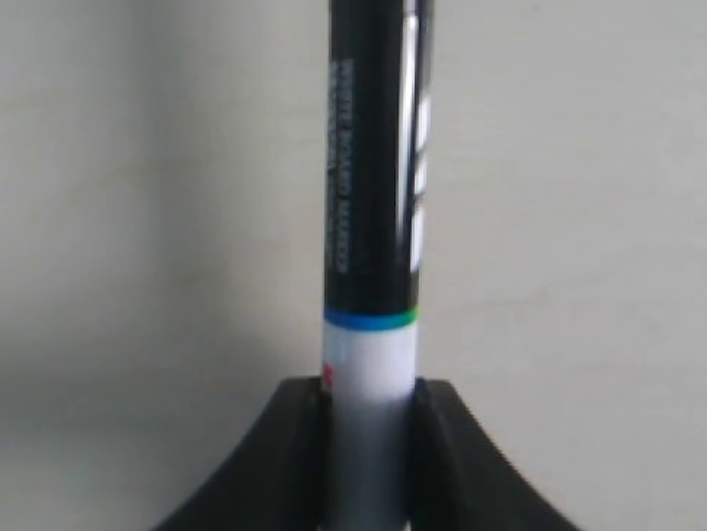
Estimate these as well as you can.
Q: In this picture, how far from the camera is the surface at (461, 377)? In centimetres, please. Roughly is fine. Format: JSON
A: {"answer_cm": 14}
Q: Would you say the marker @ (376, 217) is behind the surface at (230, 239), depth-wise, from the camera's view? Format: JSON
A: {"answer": false}
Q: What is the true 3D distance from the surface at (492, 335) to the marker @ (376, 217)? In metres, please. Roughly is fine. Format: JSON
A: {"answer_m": 0.05}
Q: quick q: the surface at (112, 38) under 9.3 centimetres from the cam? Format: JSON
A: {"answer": false}
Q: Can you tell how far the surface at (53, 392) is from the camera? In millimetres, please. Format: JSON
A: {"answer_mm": 133}
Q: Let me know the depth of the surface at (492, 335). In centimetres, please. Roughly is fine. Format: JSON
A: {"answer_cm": 13}
